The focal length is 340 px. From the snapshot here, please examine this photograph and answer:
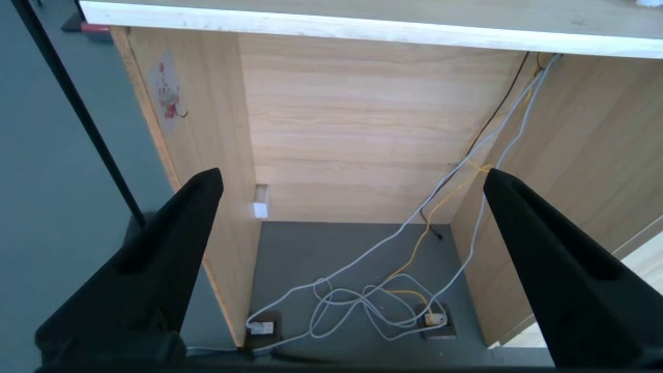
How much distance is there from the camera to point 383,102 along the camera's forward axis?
95.7cm

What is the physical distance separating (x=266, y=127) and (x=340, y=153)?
242 millimetres

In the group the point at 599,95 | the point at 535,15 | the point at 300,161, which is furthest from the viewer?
the point at 300,161

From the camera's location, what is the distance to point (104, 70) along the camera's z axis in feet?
5.38

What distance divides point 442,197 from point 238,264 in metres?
0.76

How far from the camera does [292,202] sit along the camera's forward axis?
4.147 feet

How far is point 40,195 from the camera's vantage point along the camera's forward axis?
4.320ft

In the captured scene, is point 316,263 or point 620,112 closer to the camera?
point 620,112

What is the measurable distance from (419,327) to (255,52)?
95.3 cm

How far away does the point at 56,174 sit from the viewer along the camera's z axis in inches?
53.66

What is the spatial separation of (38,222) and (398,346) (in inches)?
52.24

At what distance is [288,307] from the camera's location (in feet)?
3.78

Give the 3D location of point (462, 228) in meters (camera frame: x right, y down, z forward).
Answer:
(0.482, 0.092, 1.287)

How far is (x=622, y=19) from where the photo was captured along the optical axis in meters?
0.35

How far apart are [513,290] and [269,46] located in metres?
0.93

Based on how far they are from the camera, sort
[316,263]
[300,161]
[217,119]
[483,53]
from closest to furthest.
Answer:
[217,119]
[483,53]
[300,161]
[316,263]

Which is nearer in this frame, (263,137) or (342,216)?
(263,137)

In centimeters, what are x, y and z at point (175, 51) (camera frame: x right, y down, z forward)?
(-19.8, -19.5, 44.1)

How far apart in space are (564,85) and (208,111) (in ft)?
2.61

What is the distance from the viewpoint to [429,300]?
3.947 ft

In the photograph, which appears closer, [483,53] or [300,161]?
[483,53]

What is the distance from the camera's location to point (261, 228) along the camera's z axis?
1.33 m

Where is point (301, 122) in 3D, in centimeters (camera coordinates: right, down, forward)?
(-8.3, -23.0, 99.7)
